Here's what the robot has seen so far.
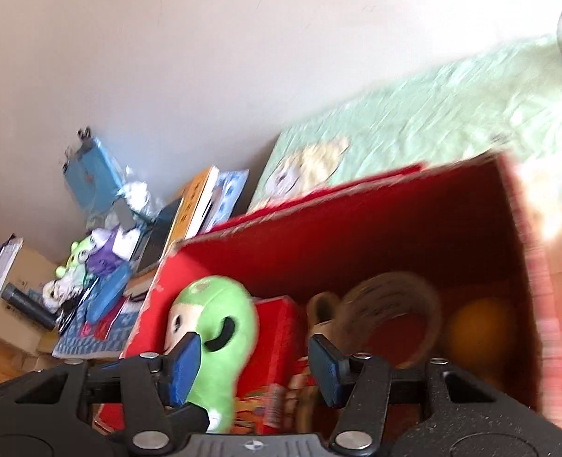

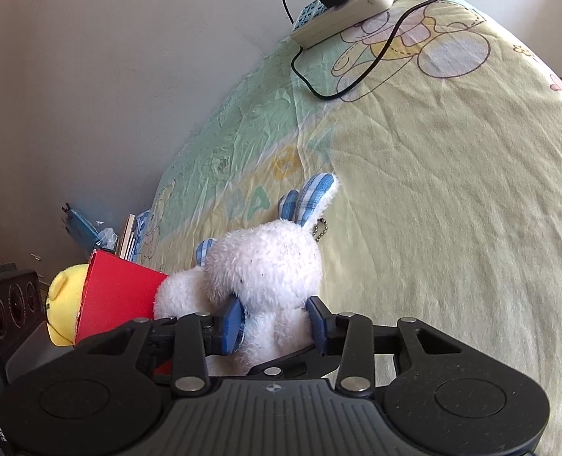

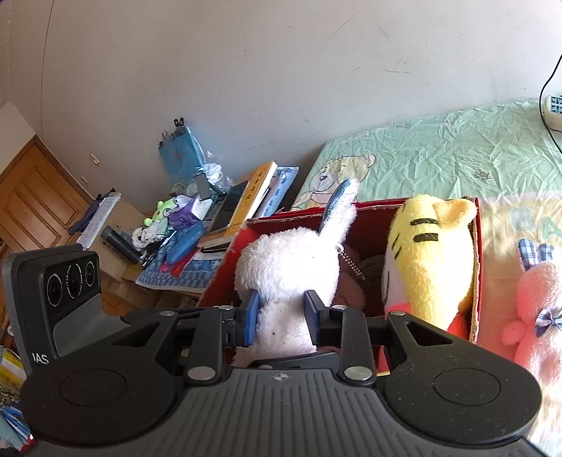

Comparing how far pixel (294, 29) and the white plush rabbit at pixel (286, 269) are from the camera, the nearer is the white plush rabbit at pixel (286, 269).
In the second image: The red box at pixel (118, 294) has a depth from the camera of 10.3 inches.
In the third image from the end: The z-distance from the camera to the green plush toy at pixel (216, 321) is 10.6 inches.
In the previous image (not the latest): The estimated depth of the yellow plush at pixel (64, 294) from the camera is 8.9 inches.
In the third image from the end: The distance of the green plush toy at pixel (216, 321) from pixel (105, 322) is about 21.1 inches.
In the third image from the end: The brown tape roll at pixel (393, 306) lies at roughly 10.3 inches from the camera.
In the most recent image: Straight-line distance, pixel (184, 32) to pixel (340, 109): 19.7 inches.
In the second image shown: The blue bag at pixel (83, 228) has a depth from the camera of 36.7 inches.
